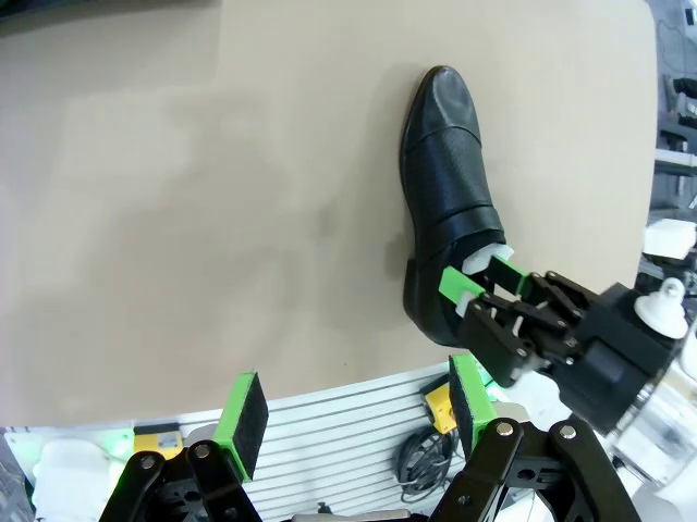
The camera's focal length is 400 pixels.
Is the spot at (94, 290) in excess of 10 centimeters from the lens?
Yes
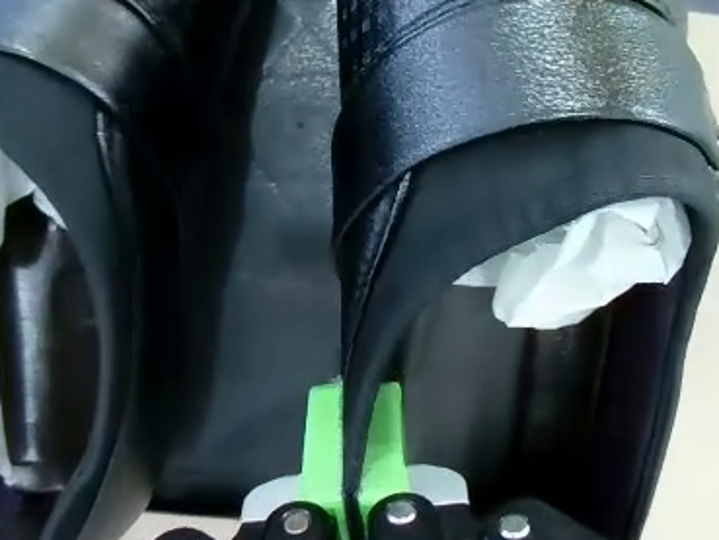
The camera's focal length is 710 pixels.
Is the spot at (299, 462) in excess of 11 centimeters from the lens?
Yes
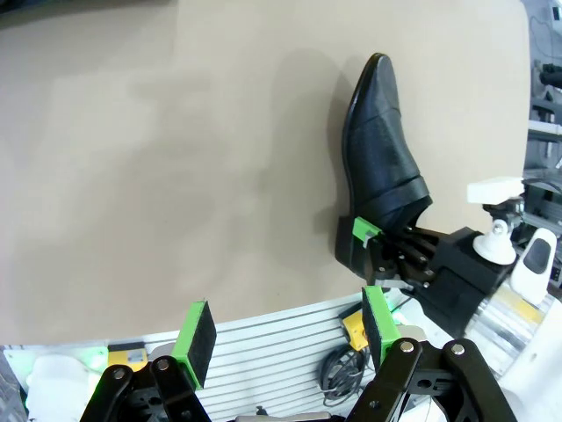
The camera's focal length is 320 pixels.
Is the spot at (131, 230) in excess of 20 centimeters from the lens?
Yes
